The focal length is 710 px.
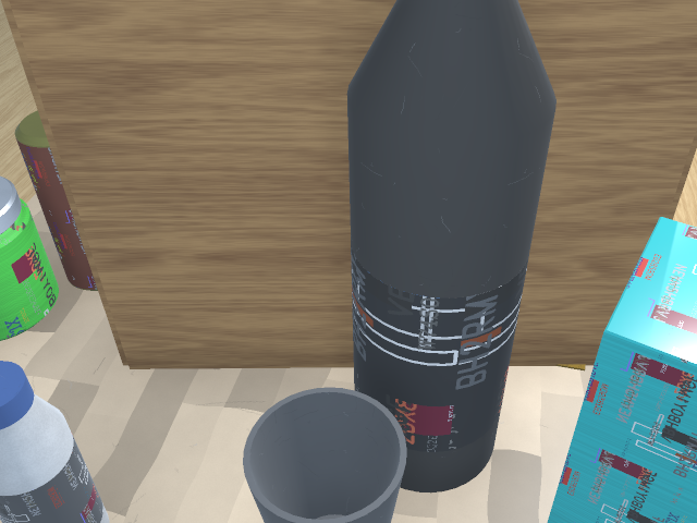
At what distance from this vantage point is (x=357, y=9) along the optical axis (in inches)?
12.97

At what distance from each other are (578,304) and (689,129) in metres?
0.132

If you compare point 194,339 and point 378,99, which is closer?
point 378,99

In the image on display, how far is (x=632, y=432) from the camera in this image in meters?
0.304

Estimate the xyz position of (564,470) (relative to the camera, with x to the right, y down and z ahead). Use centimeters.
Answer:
(10.7, 10.3, 34.4)

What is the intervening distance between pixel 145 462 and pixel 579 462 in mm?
256

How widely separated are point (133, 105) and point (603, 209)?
26.3 centimetres

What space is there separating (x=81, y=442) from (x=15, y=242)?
5.59 inches

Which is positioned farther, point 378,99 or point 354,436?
point 354,436

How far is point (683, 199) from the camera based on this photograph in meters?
1.875

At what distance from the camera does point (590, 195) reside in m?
0.393

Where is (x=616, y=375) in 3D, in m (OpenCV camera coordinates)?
(0.113, 0.048, 0.291)

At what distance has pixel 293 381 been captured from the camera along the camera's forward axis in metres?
0.480

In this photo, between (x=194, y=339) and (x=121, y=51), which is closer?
(x=121, y=51)

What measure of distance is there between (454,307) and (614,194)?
14.0cm

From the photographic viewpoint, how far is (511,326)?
1.147 ft

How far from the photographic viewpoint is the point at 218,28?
0.337m

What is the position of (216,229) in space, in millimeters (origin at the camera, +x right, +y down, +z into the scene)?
(-76, -19, 414)

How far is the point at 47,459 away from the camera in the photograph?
33.4cm

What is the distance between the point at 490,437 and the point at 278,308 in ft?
0.504

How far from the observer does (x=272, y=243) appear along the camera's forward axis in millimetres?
420

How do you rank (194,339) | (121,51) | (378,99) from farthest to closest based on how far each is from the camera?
(194,339)
(121,51)
(378,99)

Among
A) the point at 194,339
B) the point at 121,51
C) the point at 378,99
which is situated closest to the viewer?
the point at 378,99
